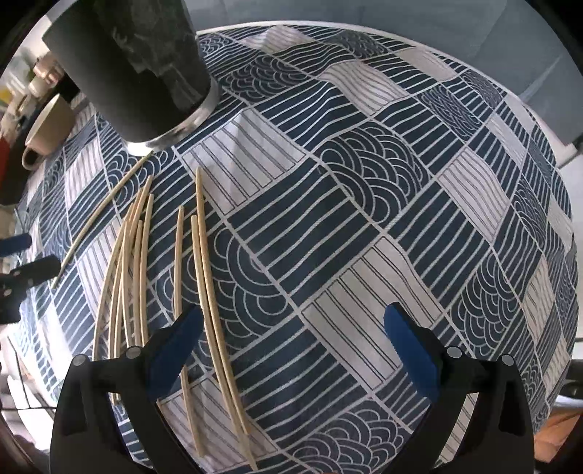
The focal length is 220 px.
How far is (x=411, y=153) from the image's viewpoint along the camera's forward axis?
15.4 cm

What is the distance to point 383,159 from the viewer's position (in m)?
0.15

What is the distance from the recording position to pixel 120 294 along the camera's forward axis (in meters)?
0.13

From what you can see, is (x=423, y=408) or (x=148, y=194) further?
(x=148, y=194)

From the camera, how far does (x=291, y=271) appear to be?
5.35 inches

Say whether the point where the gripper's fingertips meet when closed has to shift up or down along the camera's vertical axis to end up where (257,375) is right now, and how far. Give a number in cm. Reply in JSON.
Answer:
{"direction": "down", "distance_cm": 4.6}

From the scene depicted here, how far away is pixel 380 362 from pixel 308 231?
3.85 inches

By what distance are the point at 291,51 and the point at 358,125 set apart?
143 millimetres

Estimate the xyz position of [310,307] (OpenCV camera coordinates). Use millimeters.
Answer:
(12, 39, 130)

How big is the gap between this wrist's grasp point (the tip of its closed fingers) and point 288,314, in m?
0.007

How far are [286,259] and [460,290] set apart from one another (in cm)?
13.0

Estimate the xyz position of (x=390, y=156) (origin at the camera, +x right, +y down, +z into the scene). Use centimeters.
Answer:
(7.7, -6.7, 15.3)

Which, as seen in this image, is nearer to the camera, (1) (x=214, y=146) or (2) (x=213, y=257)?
(2) (x=213, y=257)

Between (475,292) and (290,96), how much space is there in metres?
0.23

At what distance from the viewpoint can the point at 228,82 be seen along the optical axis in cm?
18.2

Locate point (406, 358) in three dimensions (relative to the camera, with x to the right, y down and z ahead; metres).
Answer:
(0.051, 0.051, 0.080)

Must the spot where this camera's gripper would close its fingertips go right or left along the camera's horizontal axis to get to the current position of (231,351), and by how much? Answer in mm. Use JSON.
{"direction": "left", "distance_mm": 38}

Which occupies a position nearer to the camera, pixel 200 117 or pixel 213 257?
pixel 213 257

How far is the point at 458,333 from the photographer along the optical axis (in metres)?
0.12

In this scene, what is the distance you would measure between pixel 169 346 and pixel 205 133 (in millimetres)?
164

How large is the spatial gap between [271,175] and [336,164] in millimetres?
47

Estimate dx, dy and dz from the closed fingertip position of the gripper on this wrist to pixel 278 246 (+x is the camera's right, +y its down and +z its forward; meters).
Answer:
(-0.009, -0.034, 0.010)

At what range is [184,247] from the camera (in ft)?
0.46

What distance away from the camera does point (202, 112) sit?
0.542 feet

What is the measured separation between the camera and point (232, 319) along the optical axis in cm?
13.0
